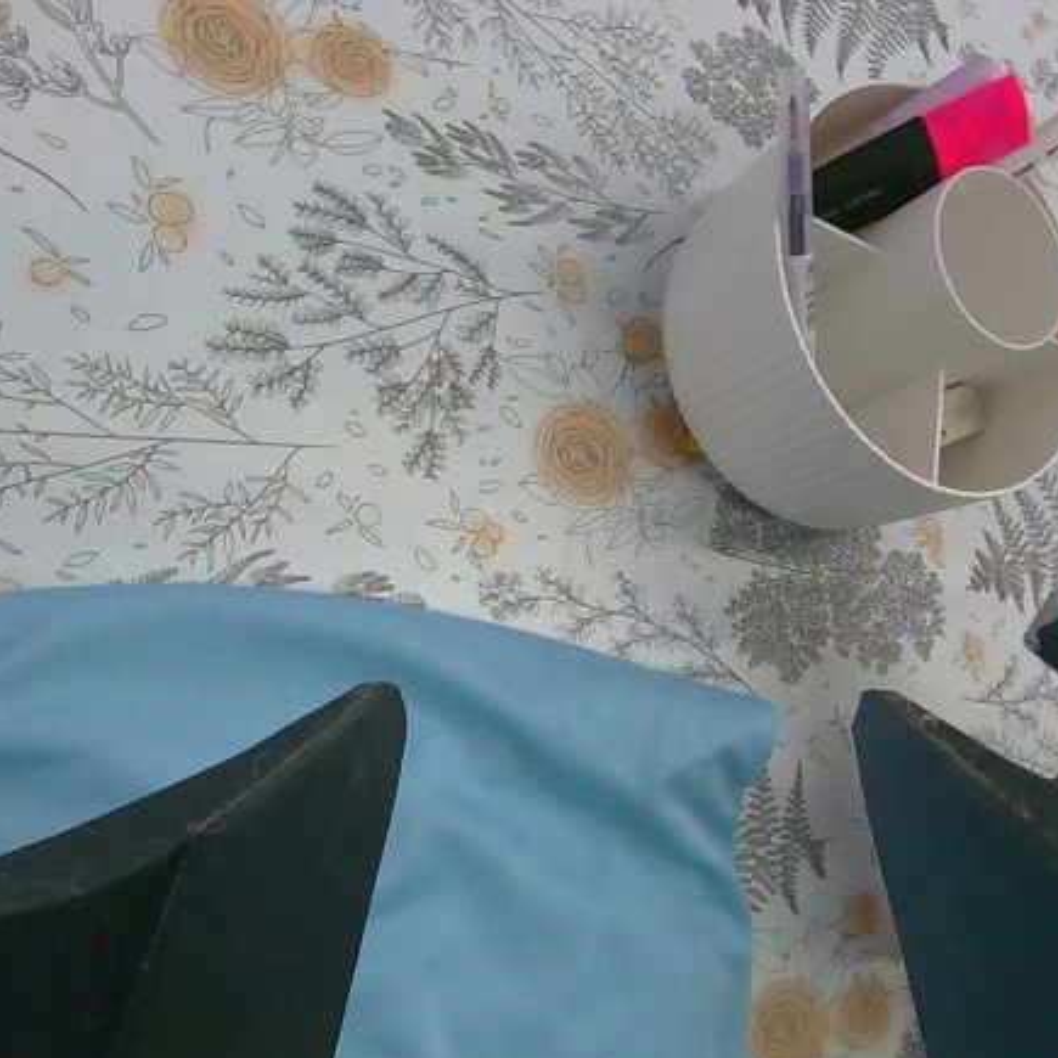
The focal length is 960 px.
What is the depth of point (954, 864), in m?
0.105
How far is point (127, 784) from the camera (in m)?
0.260
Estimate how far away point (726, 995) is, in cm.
33.8
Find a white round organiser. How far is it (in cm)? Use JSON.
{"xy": [942, 293], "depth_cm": 29.5}
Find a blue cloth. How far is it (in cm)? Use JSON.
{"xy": [553, 983], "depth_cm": 30.8}
